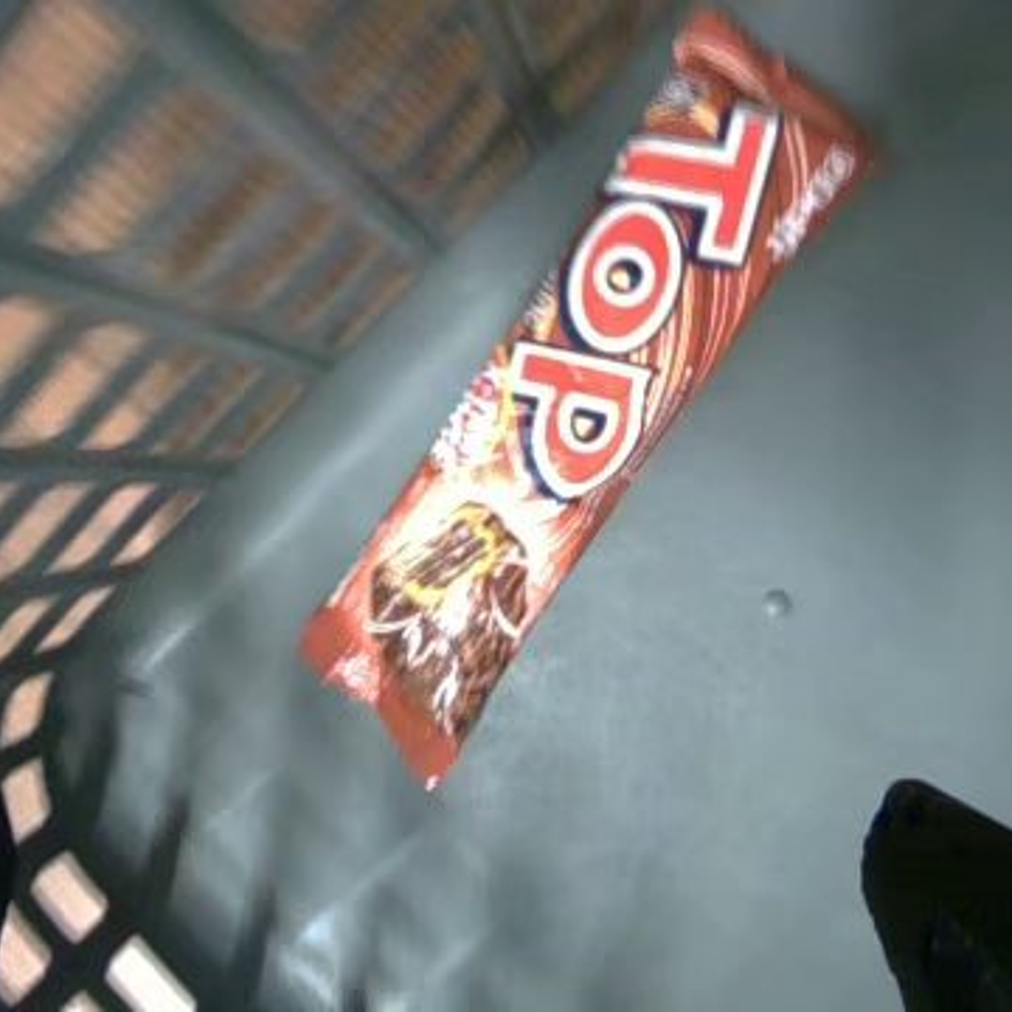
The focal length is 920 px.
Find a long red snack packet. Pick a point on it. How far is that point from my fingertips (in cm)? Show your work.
Where the fingertips would meet: at (421, 831), depth ≈ 9.5 cm
Long red snack packet: at (740, 167), depth ≈ 19.4 cm
Forward = object depth - fingertip depth = 19.4 - 9.5 = 9.9 cm
Right of the fingertips ≈ 6.7 cm
Down from the fingertips ≈ -10.6 cm
Straight-line distance = sqrt(forward^2 + right^2 + down^2) = sqrt(9.9^2 + 6.7^2 + (-10.6)^2) = 16.0 cm
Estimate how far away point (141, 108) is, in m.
0.107
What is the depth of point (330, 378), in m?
0.222
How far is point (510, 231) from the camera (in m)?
0.215
